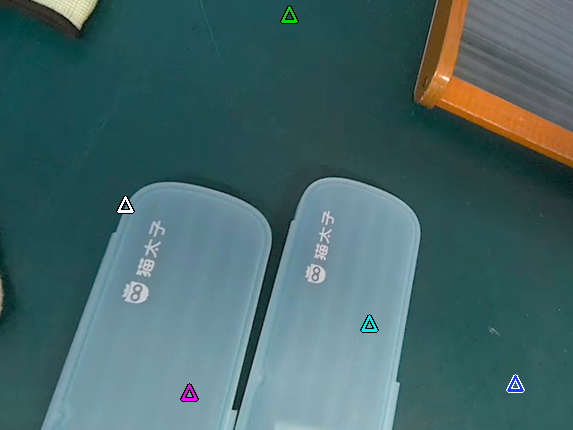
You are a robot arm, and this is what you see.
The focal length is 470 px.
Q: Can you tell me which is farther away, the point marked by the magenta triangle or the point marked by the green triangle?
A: the point marked by the green triangle
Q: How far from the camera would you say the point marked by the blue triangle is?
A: 10.4 inches
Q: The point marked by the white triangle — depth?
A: 10.3 inches
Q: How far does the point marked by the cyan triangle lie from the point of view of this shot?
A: 9.8 inches
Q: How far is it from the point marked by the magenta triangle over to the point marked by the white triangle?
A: 3.7 inches
